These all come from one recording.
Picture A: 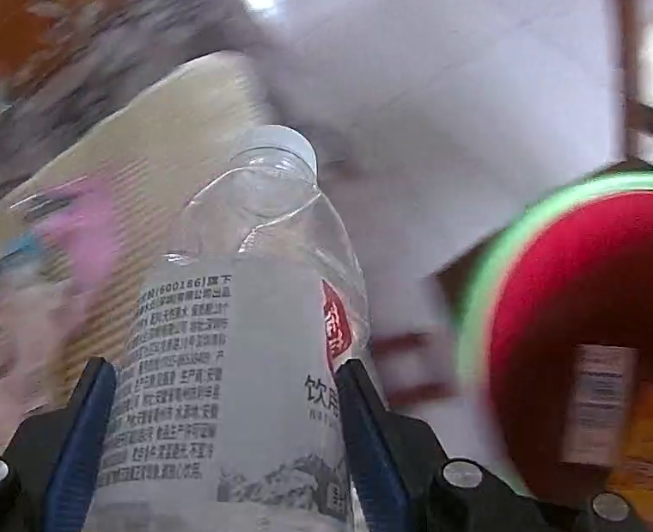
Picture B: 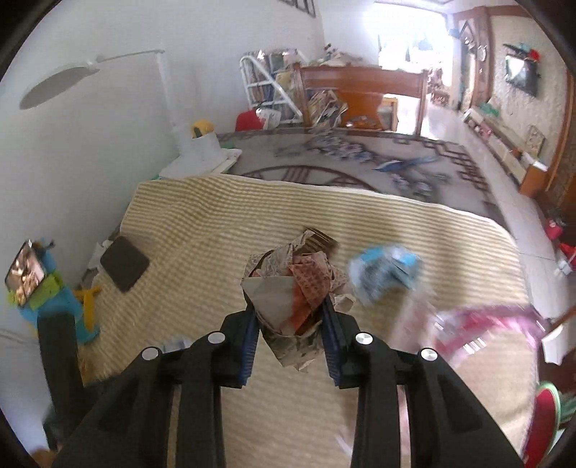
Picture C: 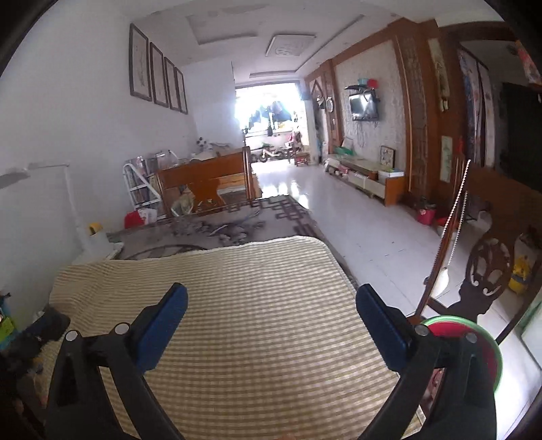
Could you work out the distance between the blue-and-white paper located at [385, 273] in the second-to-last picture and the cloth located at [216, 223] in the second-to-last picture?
Looks like 28.6 cm.

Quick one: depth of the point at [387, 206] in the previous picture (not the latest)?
The camera is 33.9 cm from the point at [387, 206] in the previous picture (not the latest).

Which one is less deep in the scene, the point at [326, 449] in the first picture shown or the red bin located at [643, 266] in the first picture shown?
The point at [326, 449] in the first picture shown is in front.

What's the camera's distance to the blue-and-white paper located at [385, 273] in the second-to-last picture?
23.5 cm or so.

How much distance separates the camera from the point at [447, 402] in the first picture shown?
The camera is 23.1 cm from the point at [447, 402] in the first picture shown.

